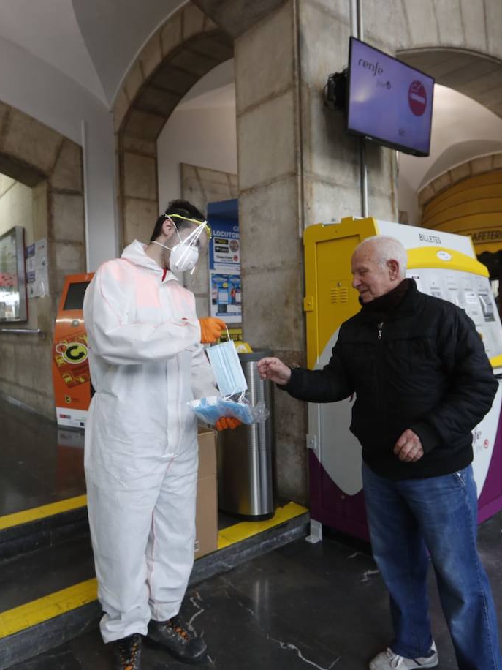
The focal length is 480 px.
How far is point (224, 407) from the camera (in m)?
1.812
